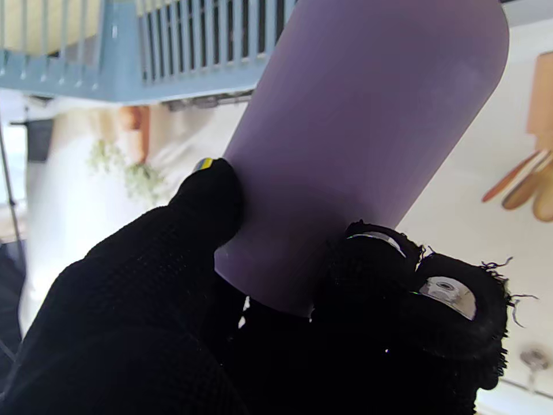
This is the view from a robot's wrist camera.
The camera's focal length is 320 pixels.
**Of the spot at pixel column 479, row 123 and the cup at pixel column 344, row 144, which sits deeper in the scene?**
The spot at pixel column 479, row 123

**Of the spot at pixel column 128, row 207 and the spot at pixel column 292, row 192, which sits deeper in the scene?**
The spot at pixel column 128, row 207

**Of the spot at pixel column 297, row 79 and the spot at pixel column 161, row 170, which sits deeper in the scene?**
The spot at pixel column 161, row 170

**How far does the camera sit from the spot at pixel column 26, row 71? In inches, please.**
13.5 in

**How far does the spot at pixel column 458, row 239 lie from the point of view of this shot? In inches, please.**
15.1 in

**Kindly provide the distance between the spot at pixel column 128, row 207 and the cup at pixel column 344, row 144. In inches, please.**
30.4 in

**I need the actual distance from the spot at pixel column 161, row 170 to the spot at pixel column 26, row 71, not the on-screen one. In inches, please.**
14.4 in

